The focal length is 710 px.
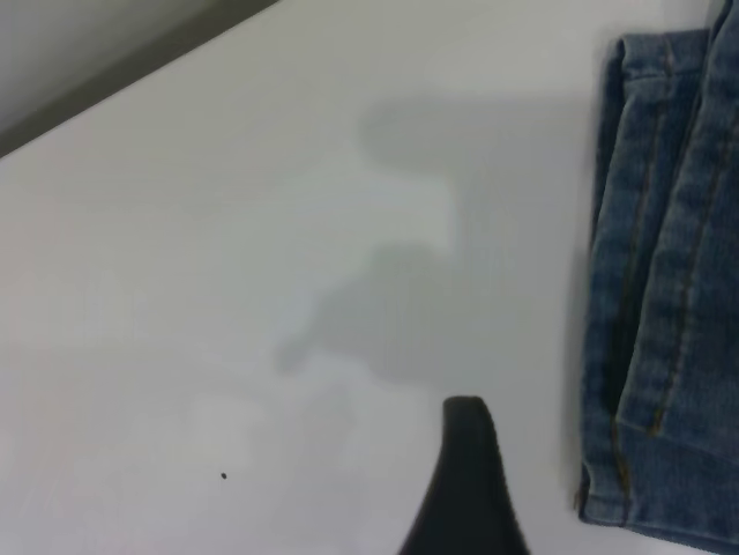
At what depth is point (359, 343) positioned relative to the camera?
0.373 metres

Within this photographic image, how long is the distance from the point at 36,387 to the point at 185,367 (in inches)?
3.90

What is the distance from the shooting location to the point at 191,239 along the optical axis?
395 millimetres

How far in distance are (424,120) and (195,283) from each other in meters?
0.154

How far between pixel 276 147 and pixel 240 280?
75mm

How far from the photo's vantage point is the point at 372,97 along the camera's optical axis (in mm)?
367

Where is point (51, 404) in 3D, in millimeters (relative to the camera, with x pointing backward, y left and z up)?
(-422, 193, -70)

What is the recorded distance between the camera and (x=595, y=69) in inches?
13.62

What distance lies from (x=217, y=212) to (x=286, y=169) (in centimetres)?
4.7

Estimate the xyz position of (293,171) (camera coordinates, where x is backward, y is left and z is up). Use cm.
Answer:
(-37.8, 4.5, 6.1)

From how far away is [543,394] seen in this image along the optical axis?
13.93 inches

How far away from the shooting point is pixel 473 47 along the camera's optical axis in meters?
0.355

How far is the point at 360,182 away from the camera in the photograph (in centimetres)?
36.9

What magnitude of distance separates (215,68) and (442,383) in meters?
0.209

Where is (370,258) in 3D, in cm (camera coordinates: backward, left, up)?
(-37.0, 0.4, 1.4)

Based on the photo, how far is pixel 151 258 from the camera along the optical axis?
40.4cm

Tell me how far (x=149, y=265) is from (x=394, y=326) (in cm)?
14.7

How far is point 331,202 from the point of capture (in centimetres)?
37.4
